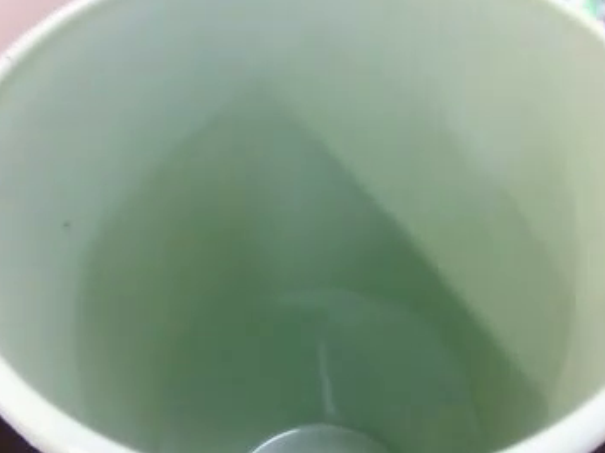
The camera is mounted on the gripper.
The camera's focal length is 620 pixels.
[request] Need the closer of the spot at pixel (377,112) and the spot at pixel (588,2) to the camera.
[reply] The closer one is the spot at pixel (377,112).
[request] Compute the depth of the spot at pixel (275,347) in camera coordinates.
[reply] Maybe 17.1 cm.
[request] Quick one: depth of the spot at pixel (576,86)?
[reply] Around 9.6 cm.
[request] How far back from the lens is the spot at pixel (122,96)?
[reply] Roughly 11.0 cm from the viewpoint.
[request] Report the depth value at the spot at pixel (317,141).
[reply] About 13.5 cm from the camera.
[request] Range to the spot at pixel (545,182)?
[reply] About 10.8 cm from the camera.
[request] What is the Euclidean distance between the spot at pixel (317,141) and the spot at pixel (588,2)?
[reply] My estimate is 88.8 cm.
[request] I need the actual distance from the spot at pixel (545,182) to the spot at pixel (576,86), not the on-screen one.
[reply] The distance is about 2.0 cm.
